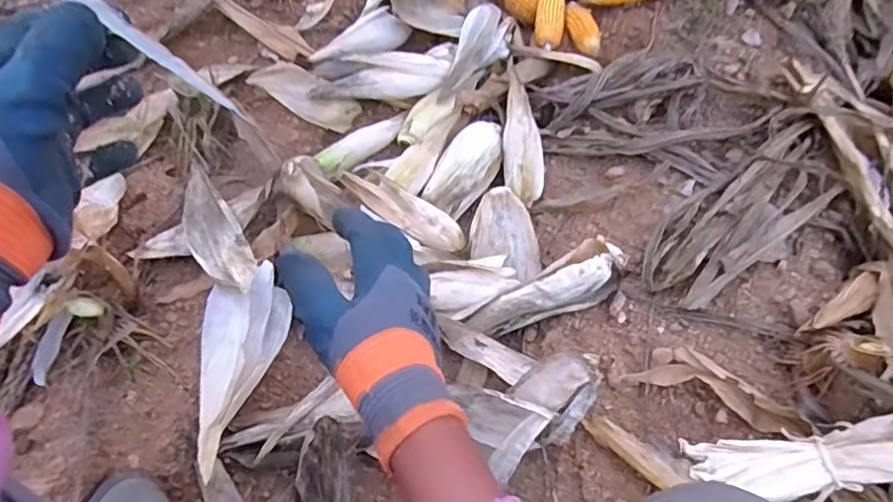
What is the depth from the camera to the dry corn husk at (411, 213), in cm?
84.6
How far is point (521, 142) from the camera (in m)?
0.878
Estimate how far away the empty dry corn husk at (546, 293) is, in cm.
78.2
